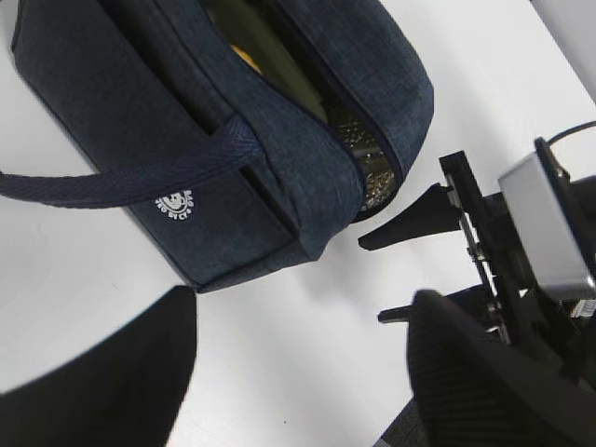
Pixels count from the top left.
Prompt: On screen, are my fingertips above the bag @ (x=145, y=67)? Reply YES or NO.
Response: NO.

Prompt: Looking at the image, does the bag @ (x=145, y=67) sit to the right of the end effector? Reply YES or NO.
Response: NO

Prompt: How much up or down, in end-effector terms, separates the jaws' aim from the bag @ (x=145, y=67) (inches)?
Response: Looks like 2.2 inches up.

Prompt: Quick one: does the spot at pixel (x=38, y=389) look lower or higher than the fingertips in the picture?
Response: In the picture, the spot at pixel (x=38, y=389) appears lower than the fingertips.

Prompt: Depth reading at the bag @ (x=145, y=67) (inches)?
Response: Approximately 9.5 inches.

